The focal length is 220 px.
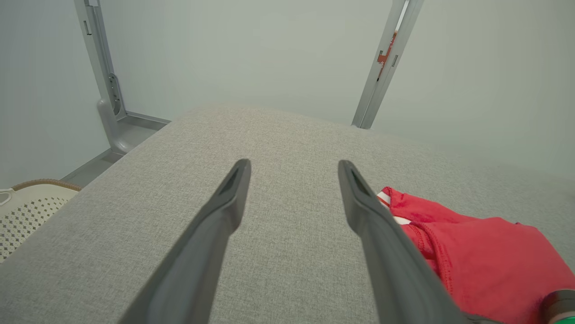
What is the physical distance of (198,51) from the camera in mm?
766

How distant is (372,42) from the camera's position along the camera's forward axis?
26.21 inches

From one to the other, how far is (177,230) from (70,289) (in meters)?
0.095

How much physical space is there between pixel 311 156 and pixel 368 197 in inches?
11.11

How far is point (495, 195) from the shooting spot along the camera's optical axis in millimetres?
351

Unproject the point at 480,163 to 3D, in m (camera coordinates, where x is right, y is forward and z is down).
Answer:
(0.402, 0.443, 0.019)

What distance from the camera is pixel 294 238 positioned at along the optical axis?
237 mm

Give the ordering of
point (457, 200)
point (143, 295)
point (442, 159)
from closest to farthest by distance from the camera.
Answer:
point (143, 295)
point (457, 200)
point (442, 159)

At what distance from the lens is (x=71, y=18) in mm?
506

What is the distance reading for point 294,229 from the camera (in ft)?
0.807

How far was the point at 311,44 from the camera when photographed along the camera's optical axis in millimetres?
696

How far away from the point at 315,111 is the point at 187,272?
789 millimetres

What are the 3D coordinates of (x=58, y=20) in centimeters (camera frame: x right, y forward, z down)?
(-54.0, 47.7, -31.5)

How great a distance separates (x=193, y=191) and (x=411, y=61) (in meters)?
0.727

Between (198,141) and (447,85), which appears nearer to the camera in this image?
(198,141)

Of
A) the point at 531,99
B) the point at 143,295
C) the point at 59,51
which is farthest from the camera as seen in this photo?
the point at 531,99

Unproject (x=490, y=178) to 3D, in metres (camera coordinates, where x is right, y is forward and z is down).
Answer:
(0.376, 0.393, 0.045)

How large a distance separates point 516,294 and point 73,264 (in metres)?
0.397

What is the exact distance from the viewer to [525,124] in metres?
0.708

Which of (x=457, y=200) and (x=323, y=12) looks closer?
(x=457, y=200)

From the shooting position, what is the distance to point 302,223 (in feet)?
0.829

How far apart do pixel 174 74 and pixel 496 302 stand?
38.99 inches

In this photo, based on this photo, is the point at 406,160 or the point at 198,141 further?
the point at 406,160
